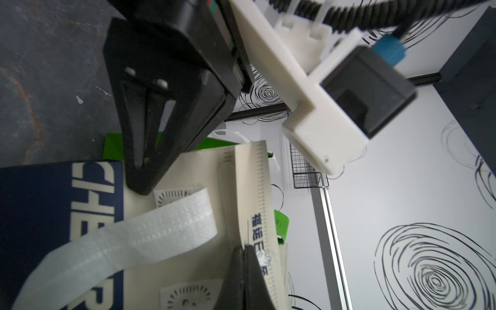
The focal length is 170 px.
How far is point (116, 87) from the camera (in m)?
0.097
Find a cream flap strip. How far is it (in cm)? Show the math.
Location: (152, 237)
Endpoints: (100, 228), (119, 270)
Apparent size = sqrt((119 - 100)**2 + (270 - 228)**2) = 46 px
True size ~ 2.3 cm
Distance from the camera = focal length * true size / apparent size = 170 * 2.3 / 46 = 8.5 cm
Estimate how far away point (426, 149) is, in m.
0.653
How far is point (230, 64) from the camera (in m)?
0.092
